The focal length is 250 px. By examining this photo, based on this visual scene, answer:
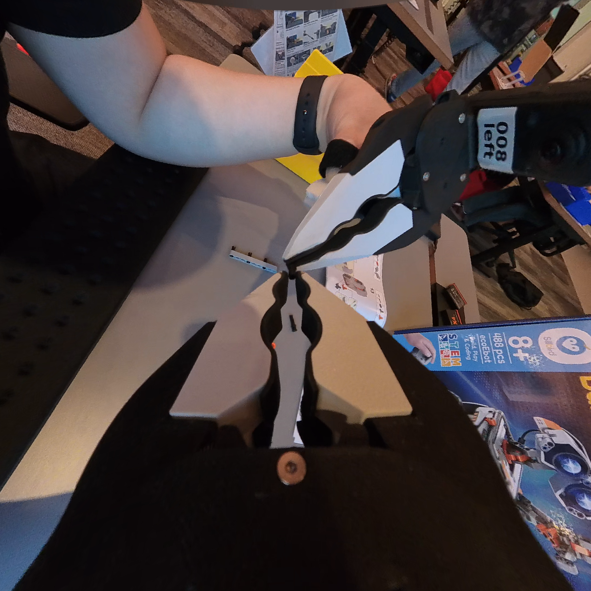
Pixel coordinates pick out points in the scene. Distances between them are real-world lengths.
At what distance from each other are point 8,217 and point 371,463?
1.256 ft

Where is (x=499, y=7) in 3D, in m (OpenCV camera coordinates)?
(1.317, -1.863, 1.604)

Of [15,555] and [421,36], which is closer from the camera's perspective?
[15,555]

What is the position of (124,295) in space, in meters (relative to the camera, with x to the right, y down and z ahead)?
(-0.176, 0.000, 0.256)

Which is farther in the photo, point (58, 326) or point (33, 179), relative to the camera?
point (33, 179)

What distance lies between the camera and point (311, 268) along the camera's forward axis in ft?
0.563

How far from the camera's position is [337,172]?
159mm

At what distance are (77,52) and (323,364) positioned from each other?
317mm

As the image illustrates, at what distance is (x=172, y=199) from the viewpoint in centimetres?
30.9

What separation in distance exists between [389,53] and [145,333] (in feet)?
15.242

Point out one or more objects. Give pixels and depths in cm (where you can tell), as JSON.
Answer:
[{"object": "small black pin", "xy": [291, 273]}, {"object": "blue kit box", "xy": [495, 400], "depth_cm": 29.2}, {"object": "loose black pin", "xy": [292, 323], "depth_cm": 34.5}]

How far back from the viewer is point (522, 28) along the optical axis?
1.644 m

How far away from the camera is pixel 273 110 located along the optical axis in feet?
0.794

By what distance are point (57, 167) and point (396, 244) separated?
1.674 feet

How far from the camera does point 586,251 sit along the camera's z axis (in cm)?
453.0

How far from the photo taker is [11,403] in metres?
0.186

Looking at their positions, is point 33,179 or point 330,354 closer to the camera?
point 330,354

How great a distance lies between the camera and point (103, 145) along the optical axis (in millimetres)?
1023
